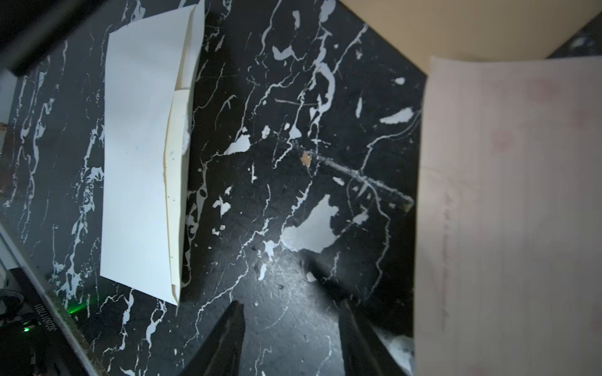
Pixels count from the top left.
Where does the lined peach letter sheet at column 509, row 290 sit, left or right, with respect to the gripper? right
